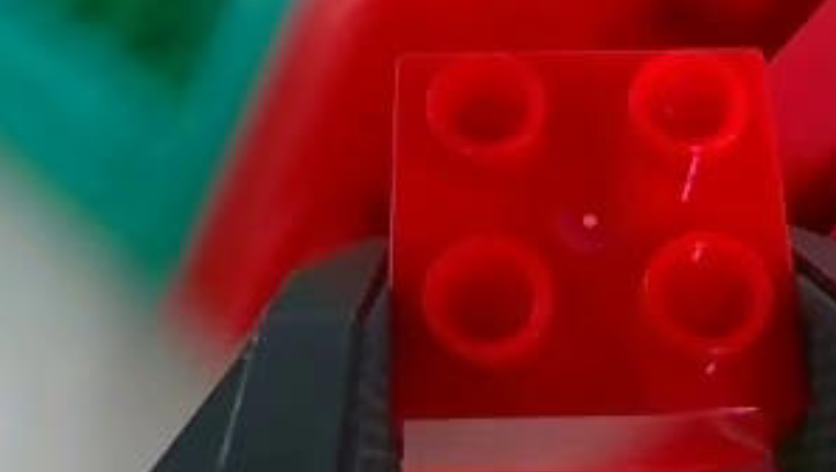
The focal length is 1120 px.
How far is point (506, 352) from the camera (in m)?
0.084
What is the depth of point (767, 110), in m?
0.093
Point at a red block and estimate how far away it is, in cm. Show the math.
Position in the image: (590, 271)
Opposite edges: (589, 54), (601, 464)
Size in pixels = √((601 − 589)² + (464 − 54)²) = 410 px
True size ≈ 3.4 cm
Depth = focal length × true size ÷ size in pixels = 1120 × 3.4 ÷ 410 = 9.3 cm
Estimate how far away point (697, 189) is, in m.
0.090
